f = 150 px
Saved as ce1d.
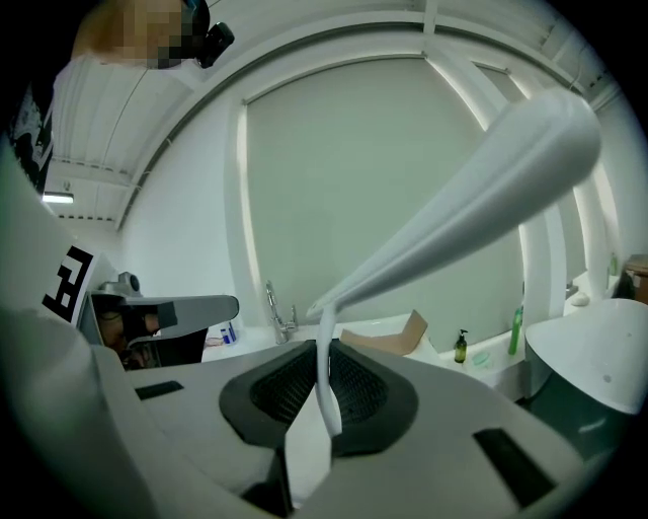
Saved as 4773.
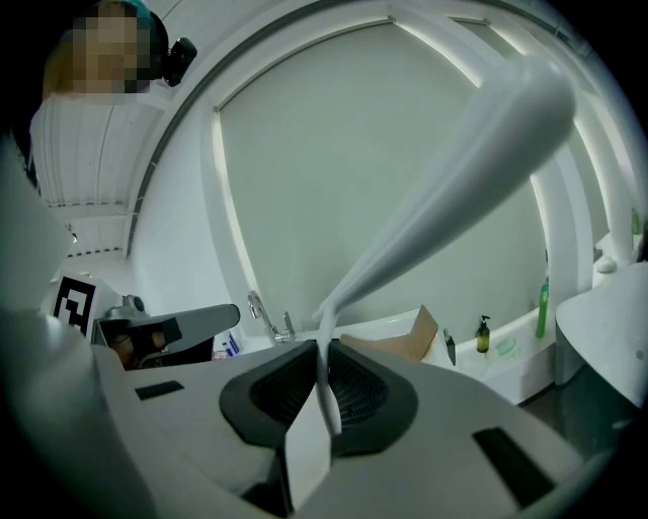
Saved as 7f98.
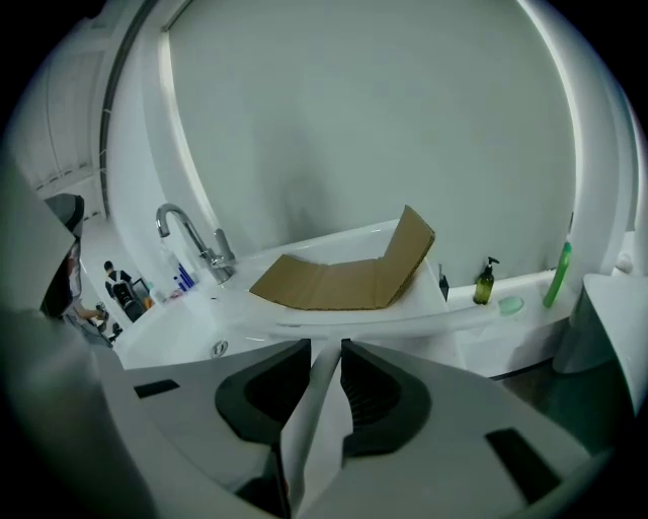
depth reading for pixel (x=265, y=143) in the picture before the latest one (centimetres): 70.6
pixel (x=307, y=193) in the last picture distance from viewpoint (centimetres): 46.3
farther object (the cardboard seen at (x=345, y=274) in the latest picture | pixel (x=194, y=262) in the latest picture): pixel (x=194, y=262) in the latest picture
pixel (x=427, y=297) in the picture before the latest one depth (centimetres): 55.6
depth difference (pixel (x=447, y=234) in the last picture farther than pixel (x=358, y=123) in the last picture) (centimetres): 7.4
